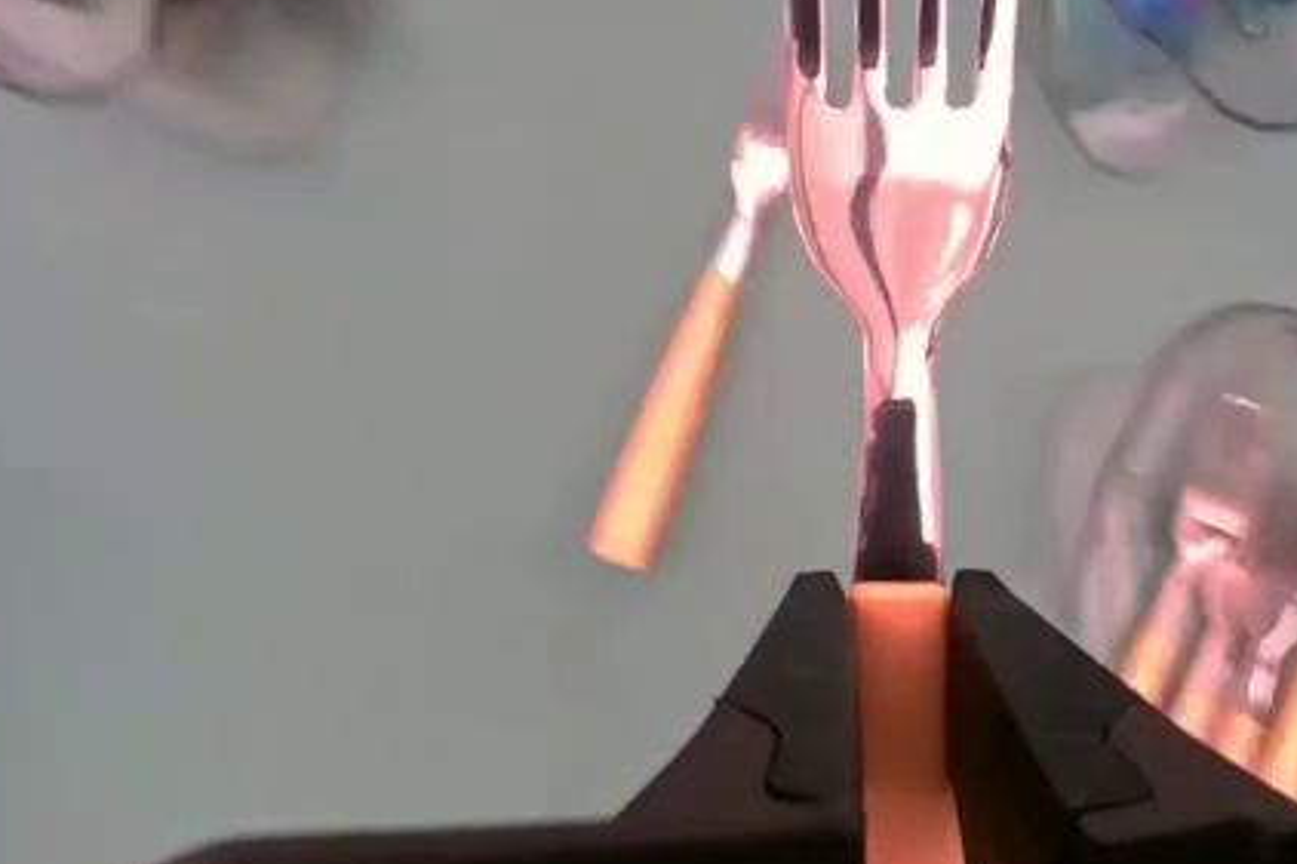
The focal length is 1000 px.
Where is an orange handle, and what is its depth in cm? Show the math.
Pixel: (625, 539)
Edges: (616, 564), (720, 271)
Span in the image = √((720 − 616)² + (564 − 271)²) = 311 px
Real span ≈ 11.2 cm
Depth = focal length × real span ÷ span in the image = 1000 × 11.2 ÷ 311 = 36.0 cm
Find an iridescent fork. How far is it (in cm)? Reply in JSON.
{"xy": [898, 192], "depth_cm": 10.4}
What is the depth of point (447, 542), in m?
0.367
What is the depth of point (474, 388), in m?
0.366
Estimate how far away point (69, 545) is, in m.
0.362
